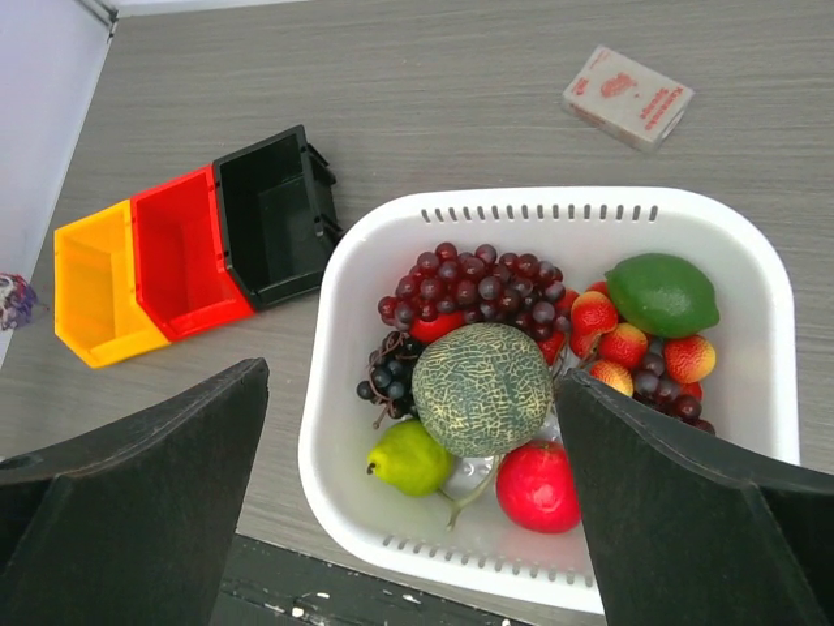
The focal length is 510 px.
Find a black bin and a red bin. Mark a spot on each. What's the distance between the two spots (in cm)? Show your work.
Black bin: pixel (279, 227), depth ~ 63.6 cm
Red bin: pixel (186, 292), depth ~ 65.2 cm
Gap across the image ~ 14.7 cm
Depth gap = 65.2 - 63.6 = 1.6 cm
Straight-line distance = sqrt(gap across the image**2 + depth gap**2) = sqrt(14.7**2 + 1.6**2) = 14.8 cm
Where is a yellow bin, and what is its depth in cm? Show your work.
Location: (102, 322)
Edges: (79, 221), (119, 360)
Size in pixels = sqrt((119 - 79)**2 + (360 - 221)**2) = 145 px
Actual size ~ 18.3 cm
Distance = focal length * actual size / size in pixels = 510 * 18.3 / 145 = 64.4 cm
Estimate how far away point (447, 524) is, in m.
0.420
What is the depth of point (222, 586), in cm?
55.2
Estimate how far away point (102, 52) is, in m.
0.841
